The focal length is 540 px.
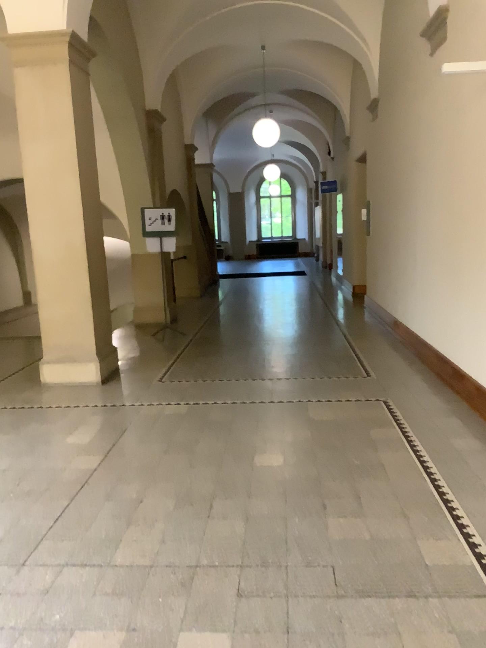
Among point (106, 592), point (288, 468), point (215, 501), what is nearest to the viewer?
point (106, 592)

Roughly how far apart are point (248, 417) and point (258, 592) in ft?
6.78

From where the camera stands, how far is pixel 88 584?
2.29 metres

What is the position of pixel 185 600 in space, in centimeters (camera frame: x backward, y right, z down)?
(-217, -23, 113)

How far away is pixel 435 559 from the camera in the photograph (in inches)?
93.4

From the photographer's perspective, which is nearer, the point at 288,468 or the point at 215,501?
the point at 215,501

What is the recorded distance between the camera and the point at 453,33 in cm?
438

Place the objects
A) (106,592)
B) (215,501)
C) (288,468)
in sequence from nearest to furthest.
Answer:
1. (106,592)
2. (215,501)
3. (288,468)

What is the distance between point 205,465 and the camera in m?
3.40

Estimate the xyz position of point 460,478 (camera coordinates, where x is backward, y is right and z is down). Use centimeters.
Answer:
(-304, 123, 91)

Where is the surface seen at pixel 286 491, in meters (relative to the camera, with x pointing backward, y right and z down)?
(-3.03, 0.25, 0.97)

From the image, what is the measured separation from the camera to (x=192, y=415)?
4363 millimetres

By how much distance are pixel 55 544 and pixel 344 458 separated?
5.76 feet

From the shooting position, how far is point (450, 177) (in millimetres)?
4660

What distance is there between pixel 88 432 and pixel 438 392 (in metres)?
2.83

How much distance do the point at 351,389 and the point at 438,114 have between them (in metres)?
2.61

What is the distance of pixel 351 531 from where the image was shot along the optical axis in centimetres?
261

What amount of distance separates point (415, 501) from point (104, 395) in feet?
10.0

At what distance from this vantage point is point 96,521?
9.14 feet

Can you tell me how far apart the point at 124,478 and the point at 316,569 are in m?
1.40

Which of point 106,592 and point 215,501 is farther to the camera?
point 215,501

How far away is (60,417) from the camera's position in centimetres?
440
